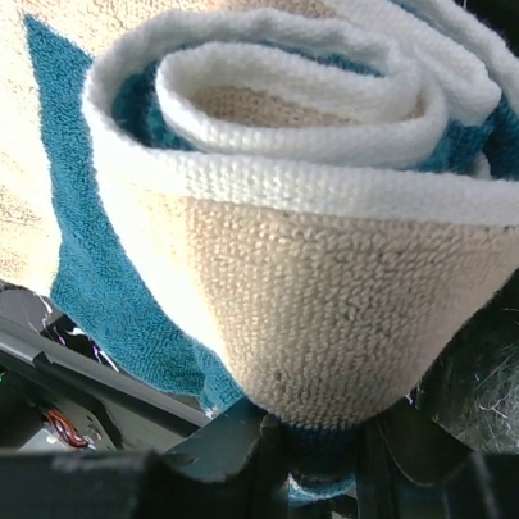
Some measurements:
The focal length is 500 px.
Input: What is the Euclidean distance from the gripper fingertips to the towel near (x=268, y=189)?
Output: 0.092 m.
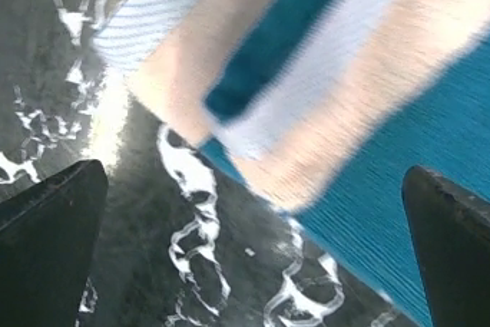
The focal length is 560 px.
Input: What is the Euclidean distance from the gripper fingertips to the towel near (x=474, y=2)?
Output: 0.093 m.
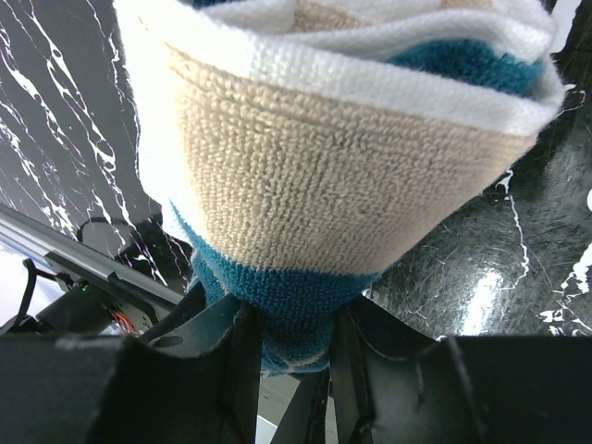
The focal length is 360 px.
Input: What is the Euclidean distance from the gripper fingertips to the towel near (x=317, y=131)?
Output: 0.094 m.
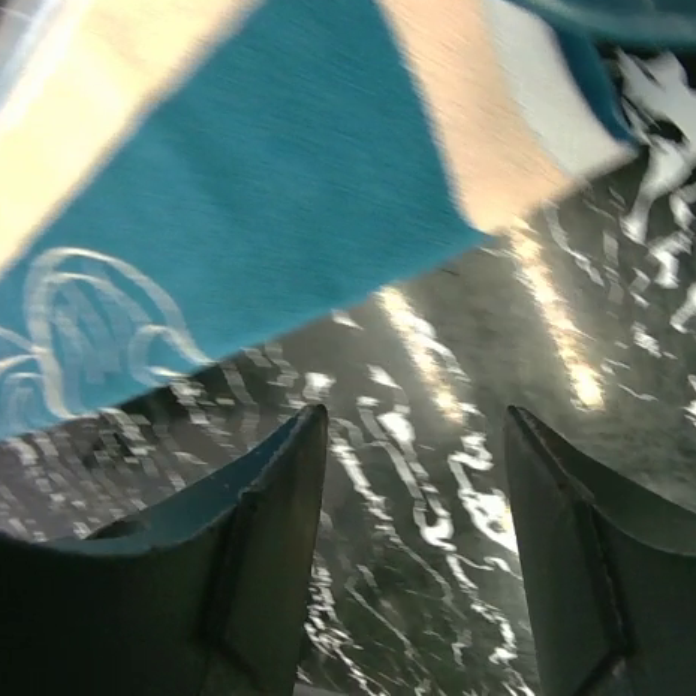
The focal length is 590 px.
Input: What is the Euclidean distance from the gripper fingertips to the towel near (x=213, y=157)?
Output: 0.177 m.
